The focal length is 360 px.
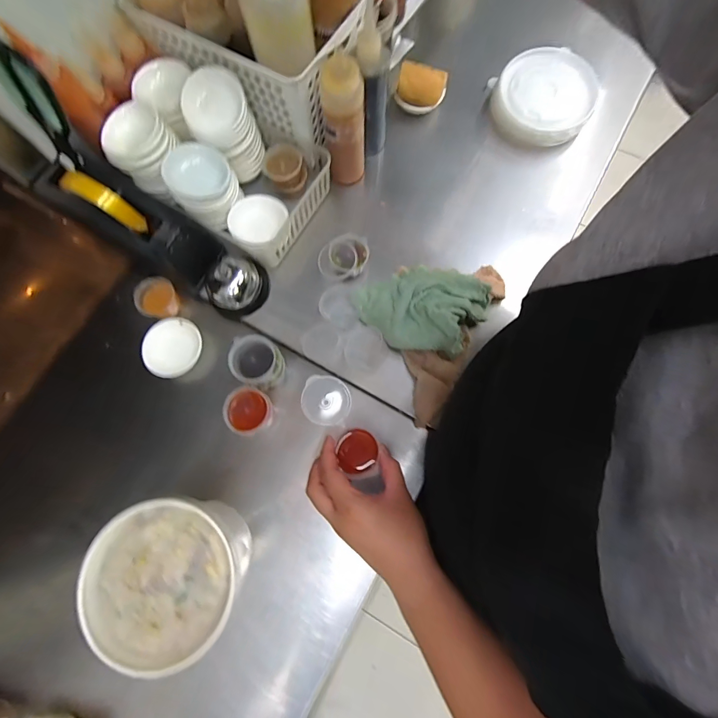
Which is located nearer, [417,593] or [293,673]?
[417,593]

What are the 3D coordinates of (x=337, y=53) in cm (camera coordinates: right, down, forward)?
(-2.1, -31.2, 37.0)

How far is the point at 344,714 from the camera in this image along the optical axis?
3.462ft

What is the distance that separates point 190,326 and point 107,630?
12.47 inches

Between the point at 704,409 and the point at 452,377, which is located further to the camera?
the point at 452,377

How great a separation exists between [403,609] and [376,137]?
22.37 inches

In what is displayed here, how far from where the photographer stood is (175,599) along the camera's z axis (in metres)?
0.325

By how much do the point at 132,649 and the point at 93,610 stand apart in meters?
0.048

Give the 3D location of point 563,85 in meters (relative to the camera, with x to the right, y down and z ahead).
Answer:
(0.288, -0.385, 0.510)

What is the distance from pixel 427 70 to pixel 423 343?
1.258 feet

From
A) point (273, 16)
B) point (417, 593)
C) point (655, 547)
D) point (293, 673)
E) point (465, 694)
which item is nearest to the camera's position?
point (655, 547)

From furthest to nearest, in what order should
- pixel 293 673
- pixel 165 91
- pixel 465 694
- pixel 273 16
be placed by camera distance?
1. pixel 165 91
2. pixel 293 673
3. pixel 273 16
4. pixel 465 694

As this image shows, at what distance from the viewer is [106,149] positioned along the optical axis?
16.17 inches

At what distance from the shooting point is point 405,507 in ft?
1.092

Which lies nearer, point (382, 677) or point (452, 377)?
point (452, 377)

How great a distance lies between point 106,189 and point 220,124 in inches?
5.90

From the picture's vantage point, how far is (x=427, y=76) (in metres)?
0.500

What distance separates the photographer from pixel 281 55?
39.1 centimetres

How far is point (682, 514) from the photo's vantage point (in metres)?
0.140

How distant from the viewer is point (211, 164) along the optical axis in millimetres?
429

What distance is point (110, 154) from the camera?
1.356ft

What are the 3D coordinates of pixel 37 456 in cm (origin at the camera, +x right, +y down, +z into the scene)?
(-40.1, 12.2, 45.2)

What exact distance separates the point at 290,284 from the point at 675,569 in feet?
1.674
